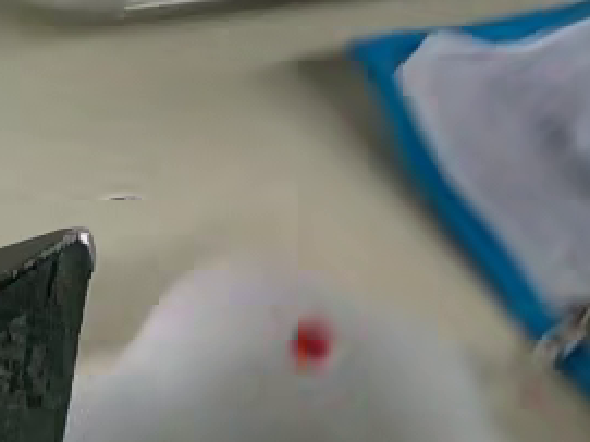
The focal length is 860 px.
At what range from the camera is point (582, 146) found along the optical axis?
268mm

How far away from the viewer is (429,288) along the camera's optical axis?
199 millimetres

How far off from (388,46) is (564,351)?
9.8 cm

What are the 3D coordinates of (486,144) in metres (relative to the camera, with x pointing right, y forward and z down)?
(0.055, 0.243, -0.022)

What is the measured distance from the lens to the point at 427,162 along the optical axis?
22.4cm

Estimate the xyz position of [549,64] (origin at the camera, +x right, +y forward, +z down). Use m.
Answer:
(0.089, 0.294, -0.054)

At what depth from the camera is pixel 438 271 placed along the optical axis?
204 millimetres

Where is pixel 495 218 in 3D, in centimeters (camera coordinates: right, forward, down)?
(5.2, 22.1, -0.1)

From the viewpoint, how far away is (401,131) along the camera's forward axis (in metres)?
0.228

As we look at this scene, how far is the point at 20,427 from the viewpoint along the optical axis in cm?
7.9

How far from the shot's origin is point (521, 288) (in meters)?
0.208

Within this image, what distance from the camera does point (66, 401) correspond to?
9.3 centimetres

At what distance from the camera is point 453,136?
23.6 centimetres
